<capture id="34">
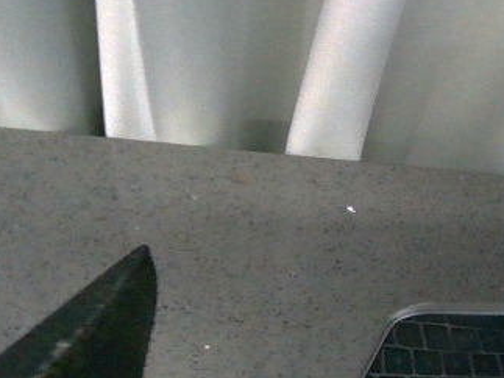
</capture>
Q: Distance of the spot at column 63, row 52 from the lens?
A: 16.8 inches
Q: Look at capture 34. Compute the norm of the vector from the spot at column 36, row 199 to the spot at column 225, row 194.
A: 4.8 inches
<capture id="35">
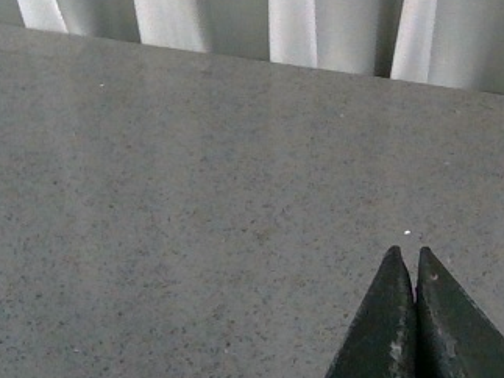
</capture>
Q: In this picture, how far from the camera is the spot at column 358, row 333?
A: 3.1 inches
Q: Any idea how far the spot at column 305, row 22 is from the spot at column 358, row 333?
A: 21.6 inches
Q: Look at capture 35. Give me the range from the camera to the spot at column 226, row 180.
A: 19.6 inches
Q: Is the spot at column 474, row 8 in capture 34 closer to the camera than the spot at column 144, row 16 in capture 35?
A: yes
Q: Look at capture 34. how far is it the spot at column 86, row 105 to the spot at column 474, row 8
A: 11.2 inches
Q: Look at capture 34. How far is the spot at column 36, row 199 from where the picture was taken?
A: 16.8 inches
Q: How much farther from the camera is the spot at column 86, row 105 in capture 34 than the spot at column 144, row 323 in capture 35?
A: 3.1 inches
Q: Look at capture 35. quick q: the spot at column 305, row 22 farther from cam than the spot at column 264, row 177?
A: yes
